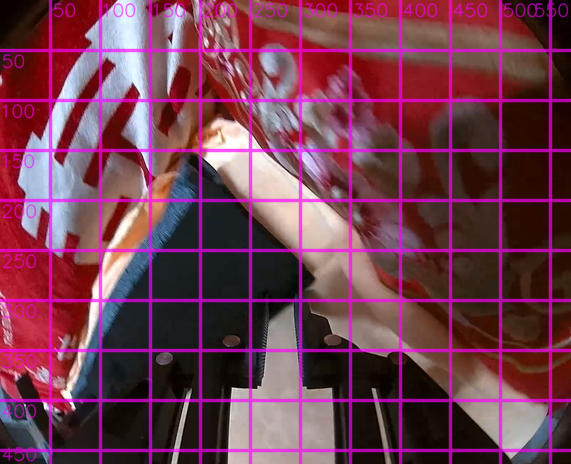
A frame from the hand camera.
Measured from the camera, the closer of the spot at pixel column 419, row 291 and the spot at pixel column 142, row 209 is the spot at pixel column 419, row 291.
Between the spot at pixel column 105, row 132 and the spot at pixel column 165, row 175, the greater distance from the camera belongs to the spot at pixel column 165, row 175.
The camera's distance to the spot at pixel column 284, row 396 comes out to 13.8cm.
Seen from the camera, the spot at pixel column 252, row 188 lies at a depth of 19.4cm.
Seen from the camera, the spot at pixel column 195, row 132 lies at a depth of 22.4cm.
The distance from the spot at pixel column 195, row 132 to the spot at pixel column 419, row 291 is 26.3cm.
